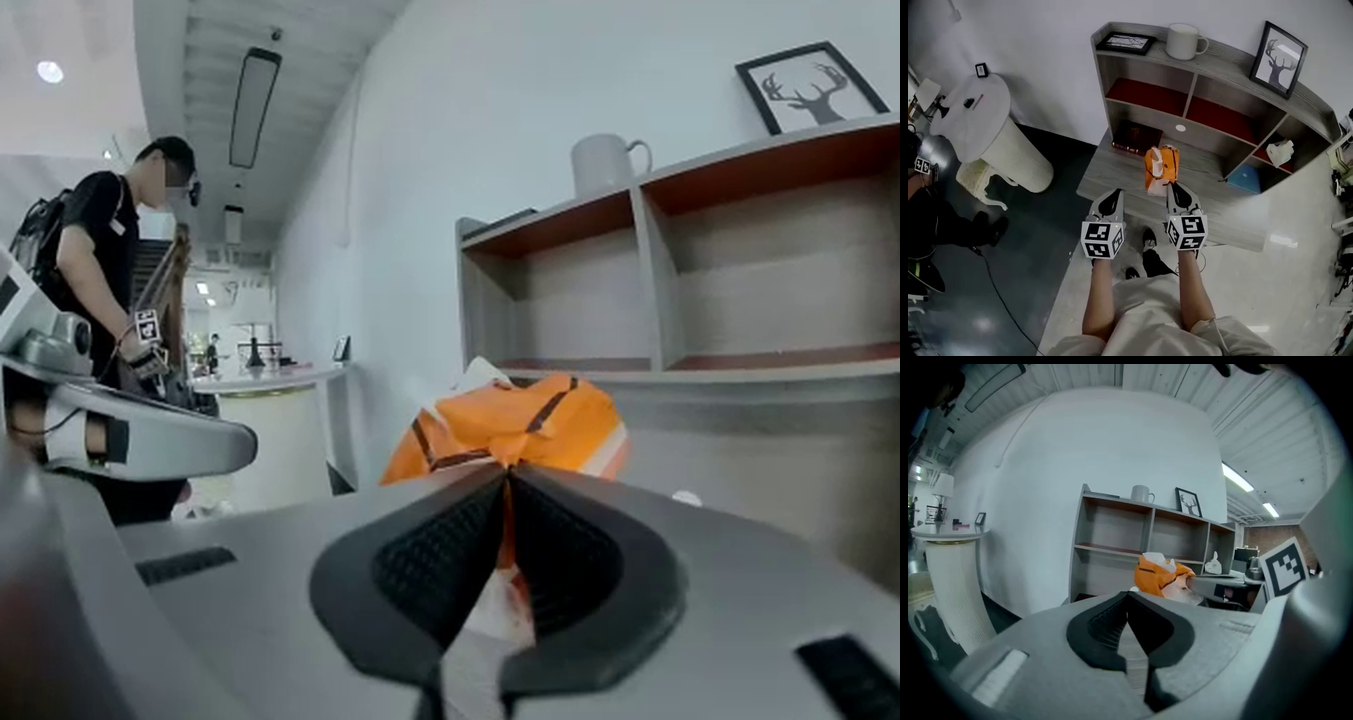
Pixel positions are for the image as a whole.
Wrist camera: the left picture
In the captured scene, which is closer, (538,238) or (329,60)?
(538,238)

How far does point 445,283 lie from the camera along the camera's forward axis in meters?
0.767

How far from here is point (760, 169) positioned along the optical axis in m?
0.170

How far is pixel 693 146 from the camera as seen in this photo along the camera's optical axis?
27.2 cm

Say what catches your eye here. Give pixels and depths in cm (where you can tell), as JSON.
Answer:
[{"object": "pack", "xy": [510, 421], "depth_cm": 12.4}, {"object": "person", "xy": [128, 276]}]

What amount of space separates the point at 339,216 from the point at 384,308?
2.586 ft

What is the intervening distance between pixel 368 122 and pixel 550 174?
4.022 feet

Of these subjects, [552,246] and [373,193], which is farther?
[373,193]

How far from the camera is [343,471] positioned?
67.70 inches

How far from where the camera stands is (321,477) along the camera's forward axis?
0.909 metres

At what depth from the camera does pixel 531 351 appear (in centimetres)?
56.5

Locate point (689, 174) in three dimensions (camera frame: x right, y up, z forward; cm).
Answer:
(23.6, 18.7, 21.0)

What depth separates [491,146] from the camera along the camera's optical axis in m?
0.588

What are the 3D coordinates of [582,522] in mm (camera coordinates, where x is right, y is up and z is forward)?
(33, -44, 71)

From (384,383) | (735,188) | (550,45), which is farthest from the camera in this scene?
(384,383)

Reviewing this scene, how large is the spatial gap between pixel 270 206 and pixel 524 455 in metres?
4.394

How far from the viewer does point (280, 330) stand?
3.463m

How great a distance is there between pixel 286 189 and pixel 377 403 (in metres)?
3.167
